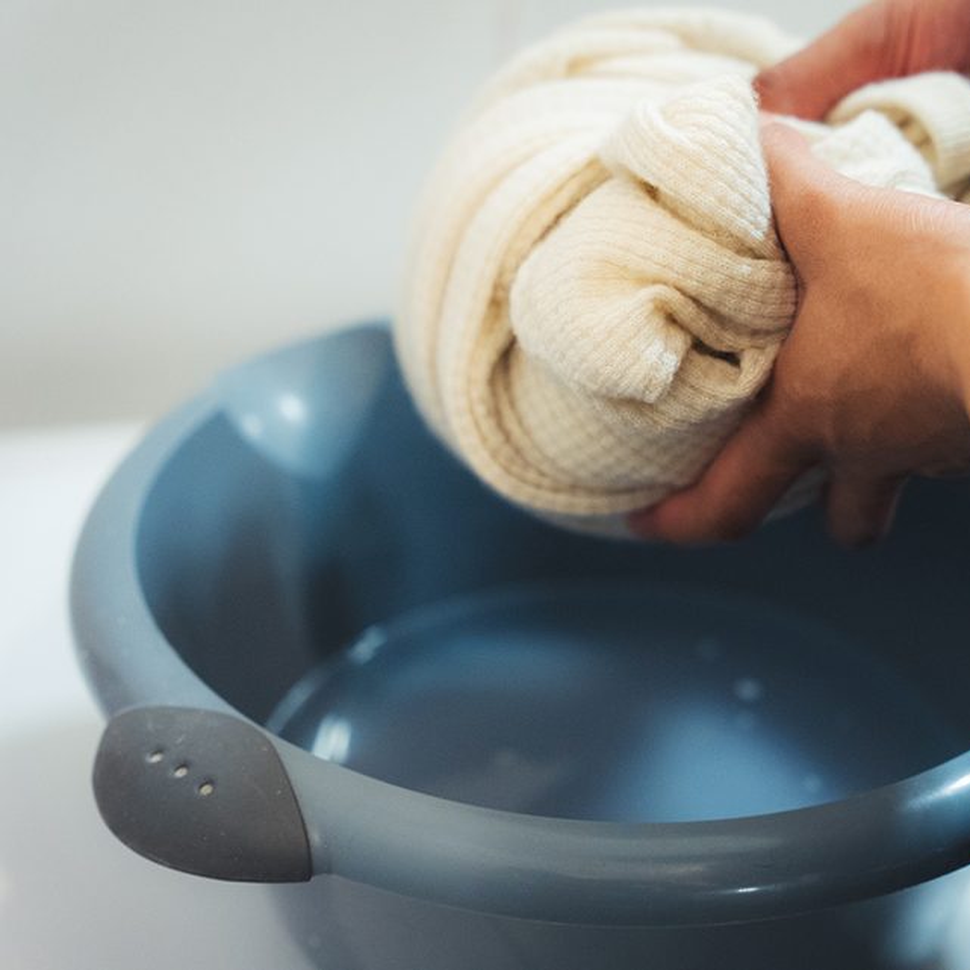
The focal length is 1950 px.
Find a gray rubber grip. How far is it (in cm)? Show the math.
Pixel: (200, 795)
Edges: (102, 737), (312, 860)
Apparent size = sqrt((312 - 102)**2 + (860 - 737)**2) = 243 px
True size ~ 7.9 cm
Distance = focal length * true size / apparent size = 1950 * 7.9 / 243 = 63.4 cm
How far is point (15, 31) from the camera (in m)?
0.917
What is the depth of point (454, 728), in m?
0.910
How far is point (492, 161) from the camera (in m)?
0.740
